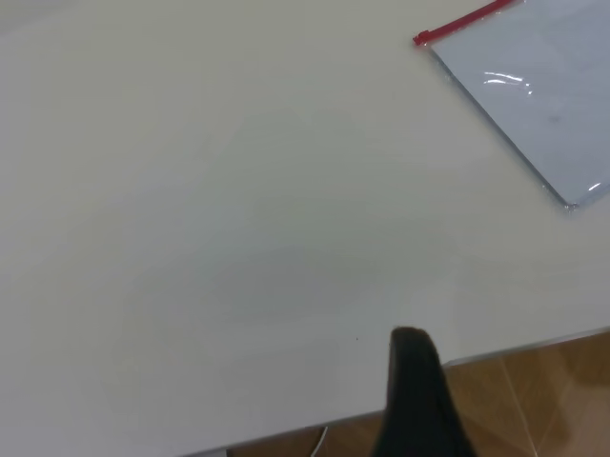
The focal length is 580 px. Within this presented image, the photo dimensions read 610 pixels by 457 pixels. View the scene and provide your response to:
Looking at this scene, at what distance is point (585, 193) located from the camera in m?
0.520

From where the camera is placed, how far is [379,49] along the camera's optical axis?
0.600m

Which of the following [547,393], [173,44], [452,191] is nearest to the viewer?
[452,191]

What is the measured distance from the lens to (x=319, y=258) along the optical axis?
49.7 centimetres

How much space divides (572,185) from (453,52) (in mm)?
180

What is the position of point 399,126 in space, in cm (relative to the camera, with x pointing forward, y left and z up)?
(55.7, -8.4, 10.5)

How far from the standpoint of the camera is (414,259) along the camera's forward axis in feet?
1.625

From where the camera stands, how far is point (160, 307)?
47.8cm

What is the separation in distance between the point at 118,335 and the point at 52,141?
211 millimetres

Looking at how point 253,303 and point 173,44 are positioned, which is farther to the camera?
point 173,44

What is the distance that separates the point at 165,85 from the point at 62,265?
206 millimetres

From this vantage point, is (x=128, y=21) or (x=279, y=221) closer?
(x=279, y=221)

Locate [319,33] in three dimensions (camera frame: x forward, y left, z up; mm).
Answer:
(612, -9, 211)

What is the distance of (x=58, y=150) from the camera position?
1.807ft

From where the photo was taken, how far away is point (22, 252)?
503 millimetres

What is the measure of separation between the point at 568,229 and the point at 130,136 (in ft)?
1.331

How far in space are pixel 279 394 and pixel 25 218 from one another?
275 mm

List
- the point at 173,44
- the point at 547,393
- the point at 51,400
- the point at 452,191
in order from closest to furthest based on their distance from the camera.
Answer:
the point at 51,400, the point at 452,191, the point at 173,44, the point at 547,393

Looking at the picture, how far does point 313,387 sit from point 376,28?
379mm

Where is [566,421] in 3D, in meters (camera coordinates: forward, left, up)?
(1.284, -0.555, -0.406)

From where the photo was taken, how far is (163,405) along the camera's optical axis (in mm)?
443

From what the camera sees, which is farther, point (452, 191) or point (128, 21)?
point (128, 21)

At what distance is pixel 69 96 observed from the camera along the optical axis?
0.580 metres
